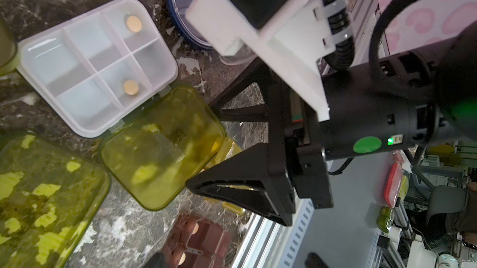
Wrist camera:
Estimate the physical length of the white tray @ (79,60) from the picture.
Answer: It measures roughly 9.3 cm.
For this image, determine the depth of the white tray @ (79,60).
Answer: Its depth is about 14.7 cm.
